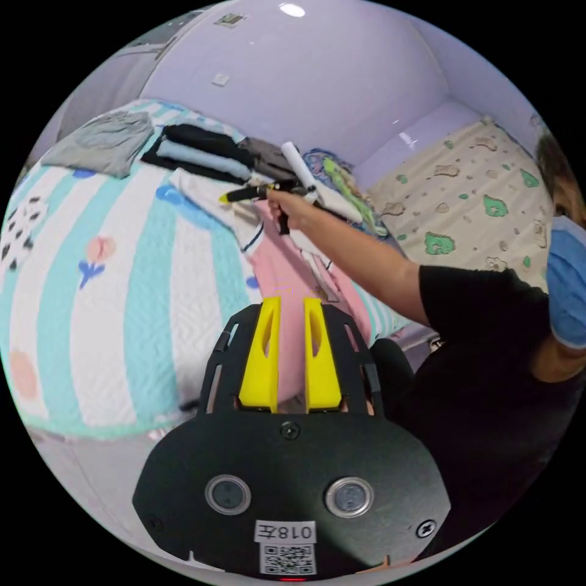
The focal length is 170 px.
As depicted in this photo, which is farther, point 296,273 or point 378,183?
point 378,183

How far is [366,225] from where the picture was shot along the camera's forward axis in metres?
1.246

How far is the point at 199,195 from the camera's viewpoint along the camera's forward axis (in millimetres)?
374

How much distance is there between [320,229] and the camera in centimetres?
32.4

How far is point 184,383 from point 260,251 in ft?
1.140

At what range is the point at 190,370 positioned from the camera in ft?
0.655

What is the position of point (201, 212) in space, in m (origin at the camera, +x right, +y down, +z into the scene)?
(-0.239, -0.218, 0.362)

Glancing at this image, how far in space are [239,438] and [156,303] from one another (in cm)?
24.6

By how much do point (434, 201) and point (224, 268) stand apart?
1.779m

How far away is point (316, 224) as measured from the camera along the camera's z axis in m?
0.322

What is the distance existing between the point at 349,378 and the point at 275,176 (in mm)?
768

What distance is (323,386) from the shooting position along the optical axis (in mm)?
67

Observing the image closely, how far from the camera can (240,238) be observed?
40.6 centimetres

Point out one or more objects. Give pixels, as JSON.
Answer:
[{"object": "bed", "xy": [110, 293]}, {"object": "curtain", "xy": [464, 201]}]

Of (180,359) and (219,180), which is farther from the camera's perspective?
(219,180)

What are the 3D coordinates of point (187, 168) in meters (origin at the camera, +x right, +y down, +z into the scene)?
(-0.344, -0.411, 0.381)

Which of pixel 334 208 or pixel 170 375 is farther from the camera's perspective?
pixel 334 208

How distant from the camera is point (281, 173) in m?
0.606
